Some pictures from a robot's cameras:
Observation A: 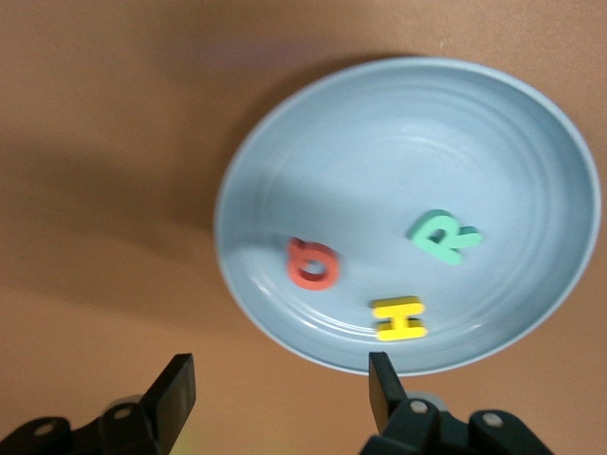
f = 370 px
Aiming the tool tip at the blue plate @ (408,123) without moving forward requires 0.061m right and 0.109m up.
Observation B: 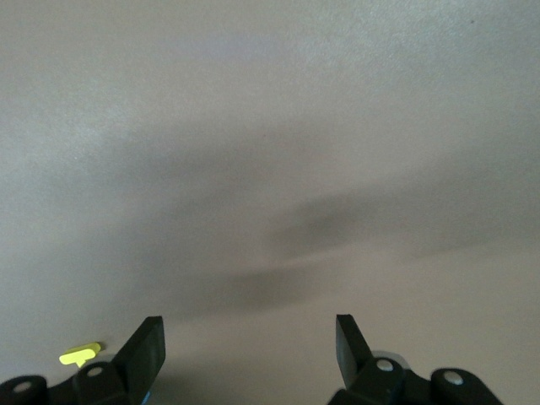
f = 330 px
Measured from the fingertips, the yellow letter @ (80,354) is 0.175m away.
